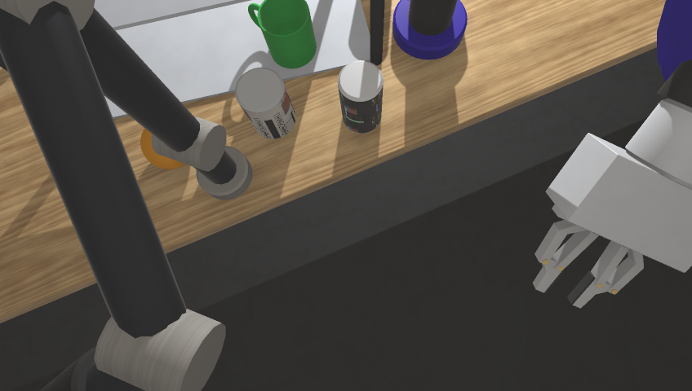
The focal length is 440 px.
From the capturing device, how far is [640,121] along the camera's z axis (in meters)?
1.43

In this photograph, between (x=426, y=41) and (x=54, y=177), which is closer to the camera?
(x=54, y=177)

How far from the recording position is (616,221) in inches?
13.08

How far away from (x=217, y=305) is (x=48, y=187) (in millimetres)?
714

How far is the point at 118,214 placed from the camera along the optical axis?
0.989 feet

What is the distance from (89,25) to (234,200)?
1.336ft

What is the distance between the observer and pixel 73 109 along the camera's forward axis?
288mm

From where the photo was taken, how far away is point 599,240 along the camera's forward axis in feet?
4.39

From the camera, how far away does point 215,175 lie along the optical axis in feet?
2.12

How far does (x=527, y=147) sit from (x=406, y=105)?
843 mm

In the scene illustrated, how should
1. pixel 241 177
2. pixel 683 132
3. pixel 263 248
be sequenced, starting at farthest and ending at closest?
pixel 263 248, pixel 241 177, pixel 683 132

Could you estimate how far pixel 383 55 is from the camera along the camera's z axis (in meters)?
0.77

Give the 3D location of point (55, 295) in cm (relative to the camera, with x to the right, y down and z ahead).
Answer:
(-46.2, 15.9, 69.5)

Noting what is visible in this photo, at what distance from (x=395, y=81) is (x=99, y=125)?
543 millimetres

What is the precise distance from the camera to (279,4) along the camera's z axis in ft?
2.36

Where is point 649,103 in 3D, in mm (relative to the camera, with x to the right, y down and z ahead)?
(1006, -306, 1443)

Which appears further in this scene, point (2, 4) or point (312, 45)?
point (312, 45)

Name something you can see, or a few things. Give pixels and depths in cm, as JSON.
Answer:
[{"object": "can", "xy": [265, 103], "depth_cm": 63.5}, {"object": "mug", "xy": [286, 23], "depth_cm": 76.6}]
